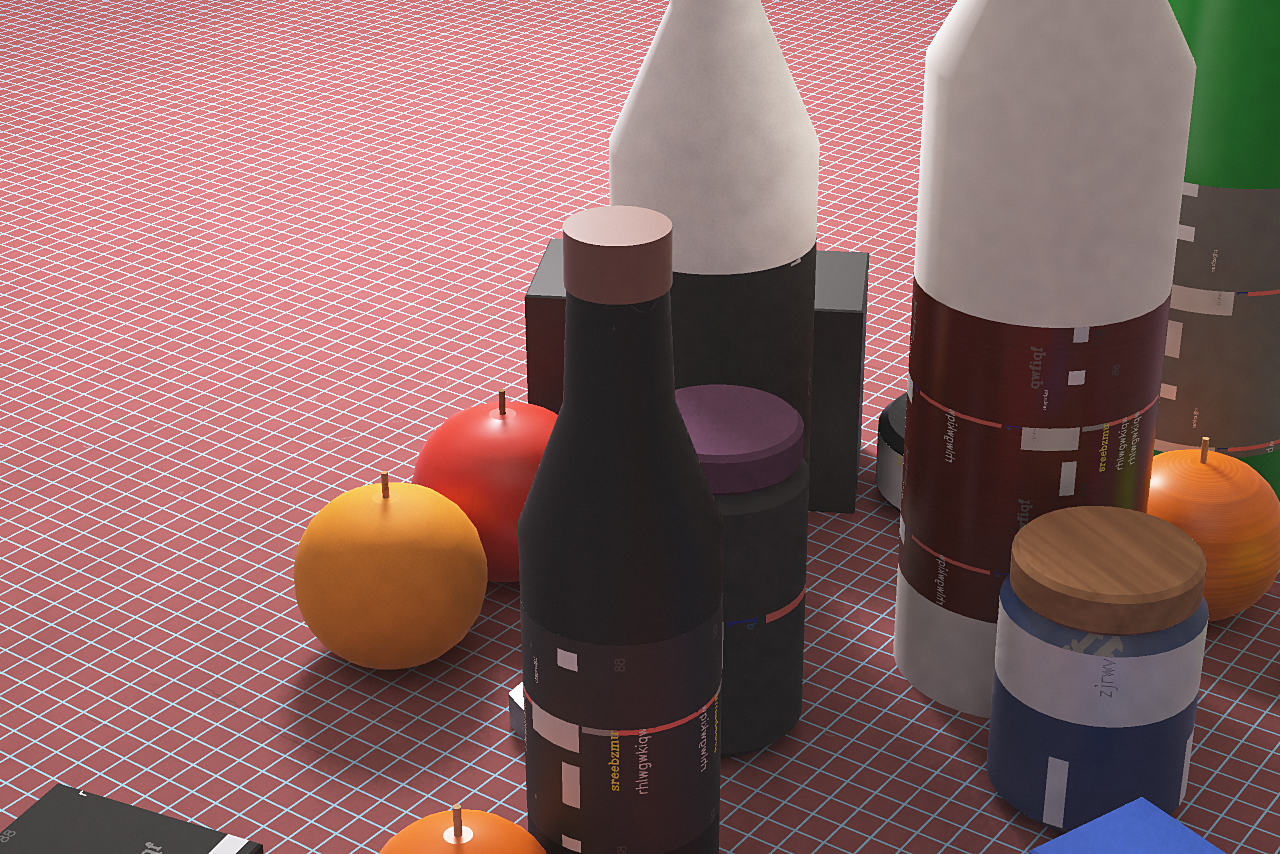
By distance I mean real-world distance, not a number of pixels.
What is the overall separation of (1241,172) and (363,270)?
0.503 metres

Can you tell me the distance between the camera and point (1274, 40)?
815 mm

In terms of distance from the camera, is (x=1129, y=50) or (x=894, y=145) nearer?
(x=1129, y=50)

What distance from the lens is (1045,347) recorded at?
0.732m

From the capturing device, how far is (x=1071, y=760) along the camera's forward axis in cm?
72.0

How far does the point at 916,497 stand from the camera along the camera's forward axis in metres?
0.789

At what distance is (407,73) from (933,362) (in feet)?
2.600

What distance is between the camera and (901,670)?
32.53 inches

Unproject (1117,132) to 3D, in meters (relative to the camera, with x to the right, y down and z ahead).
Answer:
(0.150, -0.093, 0.700)

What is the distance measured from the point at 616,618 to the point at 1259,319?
14.10 inches

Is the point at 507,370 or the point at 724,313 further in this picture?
the point at 507,370

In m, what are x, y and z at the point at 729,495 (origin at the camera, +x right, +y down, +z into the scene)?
(0.029, 0.023, 0.731)

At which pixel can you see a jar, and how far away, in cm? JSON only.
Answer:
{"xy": [1096, 665], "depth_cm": 70.2}

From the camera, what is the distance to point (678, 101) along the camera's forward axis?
2.519 ft

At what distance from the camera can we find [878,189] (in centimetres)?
128.0

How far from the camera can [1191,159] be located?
844mm

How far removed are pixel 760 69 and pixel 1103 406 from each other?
0.541 ft

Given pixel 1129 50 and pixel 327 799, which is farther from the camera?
pixel 327 799
